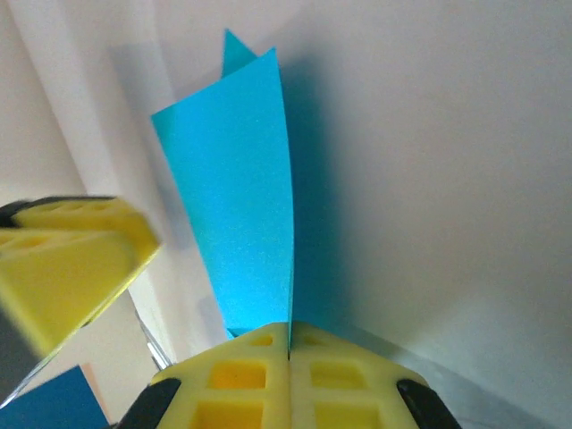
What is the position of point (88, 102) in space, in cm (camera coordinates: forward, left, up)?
(28.5, 16.0, 9.2)

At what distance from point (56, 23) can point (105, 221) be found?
0.743ft

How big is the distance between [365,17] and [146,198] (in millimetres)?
213

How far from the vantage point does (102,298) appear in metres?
0.115

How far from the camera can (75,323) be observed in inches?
4.38

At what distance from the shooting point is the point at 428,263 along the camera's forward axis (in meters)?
0.064

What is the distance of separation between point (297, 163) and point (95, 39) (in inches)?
7.05

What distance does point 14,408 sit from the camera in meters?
0.604

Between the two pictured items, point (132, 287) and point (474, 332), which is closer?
point (474, 332)

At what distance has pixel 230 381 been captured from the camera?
7.3cm

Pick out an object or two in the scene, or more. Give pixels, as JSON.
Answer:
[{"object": "paper", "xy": [237, 197]}]

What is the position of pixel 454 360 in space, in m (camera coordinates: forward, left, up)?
(0.068, -0.033, -0.028)

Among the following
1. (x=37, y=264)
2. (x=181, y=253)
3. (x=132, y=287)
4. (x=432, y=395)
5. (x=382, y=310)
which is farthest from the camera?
(x=132, y=287)

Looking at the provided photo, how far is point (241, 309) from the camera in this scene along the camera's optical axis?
0.140 meters

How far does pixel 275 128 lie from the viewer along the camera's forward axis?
79 millimetres

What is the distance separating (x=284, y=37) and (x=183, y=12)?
0.048 m

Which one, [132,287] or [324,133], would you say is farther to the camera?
[132,287]

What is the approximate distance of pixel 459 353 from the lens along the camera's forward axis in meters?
0.066
